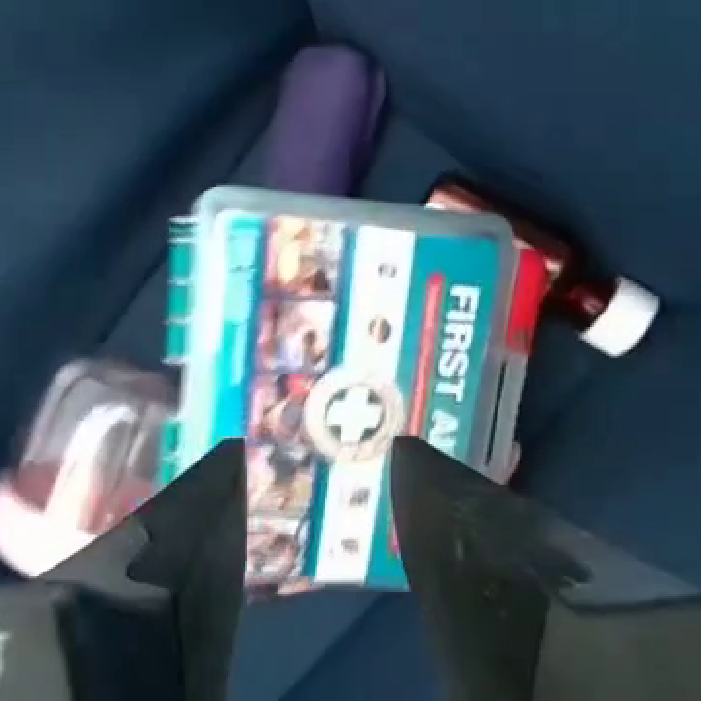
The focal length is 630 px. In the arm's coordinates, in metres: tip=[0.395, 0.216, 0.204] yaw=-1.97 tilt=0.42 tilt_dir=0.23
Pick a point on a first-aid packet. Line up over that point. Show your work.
First-aid packet: pixel (351, 380)
Going straight down, the gripper lands at: (381, 408)
Offset right in the picture ≈ -0.010 m
Offset up in the picture ≈ 0.010 m
Picture right, in the arm's axes = (cos(yaw), sin(yaw)) = (cos(-1.97), sin(-1.97)) = (-0.389, -0.921)
Picture up, in the arm's axes = (-sin(yaw), cos(yaw)) = (0.921, -0.389)
Move = offset right × picture right + offset up × picture up = -0.010 × (-0.389, -0.921) + 0.010 × (0.921, -0.389) = (0.013, 0.005) m
New position = tip + move = (0.395, 0.216) + (0.013, 0.005) = (0.408, 0.221) m
Length of the move = √(0.013² + 0.005²) = 0.014 m
Already lined up (within 0.02 m)? 0.014 < 0.02, so yes
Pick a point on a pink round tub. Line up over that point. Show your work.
Pink round tub: pixel (84, 458)
Going straight down, the gripper lands at: (381, 408)
Offset right in the picture ≈ -0.128 m
Offset up in the picture ≈ -0.027 m
Picture right, in the arm's axes = (cos(yaw), sin(yaw)) = (cos(-1.97), sin(-1.97)) = (-0.389, -0.921)
Picture up, in the arm's axes = (-sin(yaw), cos(yaw)) = (0.921, -0.389)
Move = offset right × picture right + offset up × picture up = -0.128 × (-0.389, -0.921) + (-0.027) × (0.921, -0.389) = (0.025, 0.128) m
New position = tip + move = (0.395, 0.216) + (0.025, 0.128) = (0.420, 0.344) m
Length of the move = √(0.025² + 0.128²) = 0.130 m
Already lined up (within 0.02 m)? 0.130 ≥ 0.02, so no
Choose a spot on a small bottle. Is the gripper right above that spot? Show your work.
Small bottle: pixel (575, 293)
Going straight down, the gripper lands at: (381, 408)
Offset right in the picture ≈ 0.074 m
Offset up in the picture ≈ 0.043 m
Picture right, in the arm's axes = (cos(yaw), sin(yaw)) = (cos(-1.97), sin(-1.97)) = (-0.389, -0.921)
Picture up, in the arm's axes = (-sin(yaw), cos(yaw)) = (0.921, -0.389)
Move = offset right × picture right + offset up × picture up = 0.074 × (-0.389, -0.921) + 0.043 × (0.921, -0.389) = (0.011, -0.085) m
New position = tip + move = (0.395, 0.216) + (0.011, -0.085) = (0.406, 0.131) m
Length of the move = √(0.011² + (-0.085)²) = 0.086 m
Lined up (within 0.02 m)? 0.086 ≥ 0.02, so no
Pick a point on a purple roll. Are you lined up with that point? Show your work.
Purple roll: pixel (326, 106)
Going straight down, the gripper lands at: (381, 408)
Offset right in the picture ≈ -0.025 m
Offset up in the picture ≈ 0.122 m
Picture right, in the arm's axes = (cos(yaw), sin(yaw)) = (cos(-1.97), sin(-1.97)) = (-0.389, -0.921)
Picture up, in the arm's axes = (-sin(yaw), cos(yaw)) = (0.921, -0.389)
Move = offset right × picture right + offset up × picture up = -0.025 × (-0.389, -0.921) + 0.122 × (0.921, -0.389) = (0.122, -0.024) m
New position = tip + move = (0.395, 0.216) + (0.122, -0.024) = (0.517, 0.192) m
Length of the move = √(0.122² + (-0.024)²) = 0.124 m
Lined up (within 0.02 m)? 0.124 ≥ 0.02, so no
